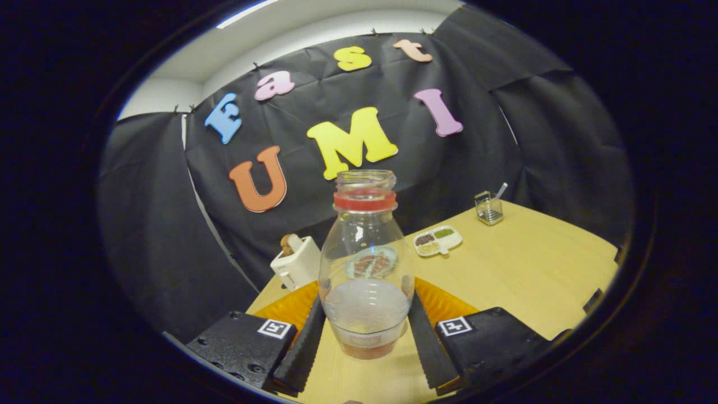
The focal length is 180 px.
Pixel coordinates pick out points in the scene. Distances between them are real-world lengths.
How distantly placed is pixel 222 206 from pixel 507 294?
1.178 meters

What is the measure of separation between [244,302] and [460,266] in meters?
1.051

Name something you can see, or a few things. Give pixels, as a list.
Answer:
- table [533,280]

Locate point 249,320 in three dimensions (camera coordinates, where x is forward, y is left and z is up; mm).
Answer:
(64, 61, -67)

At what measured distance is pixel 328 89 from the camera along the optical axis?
70.8cm

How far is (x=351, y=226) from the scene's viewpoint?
0.096 m

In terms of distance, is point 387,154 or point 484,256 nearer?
point 484,256

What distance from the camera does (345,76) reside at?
2.274ft

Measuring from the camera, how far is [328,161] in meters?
0.765

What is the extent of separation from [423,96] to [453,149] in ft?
1.125

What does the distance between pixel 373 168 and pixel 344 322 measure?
0.739m

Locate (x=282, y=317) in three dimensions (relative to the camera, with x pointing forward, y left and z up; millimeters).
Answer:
(82, 48, -73)

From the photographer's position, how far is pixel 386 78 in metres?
0.703

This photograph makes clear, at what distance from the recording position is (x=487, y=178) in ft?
2.601

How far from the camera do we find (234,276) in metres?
0.754

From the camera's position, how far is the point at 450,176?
2.585 feet

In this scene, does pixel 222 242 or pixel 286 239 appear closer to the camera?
pixel 286 239

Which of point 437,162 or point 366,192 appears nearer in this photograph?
point 366,192
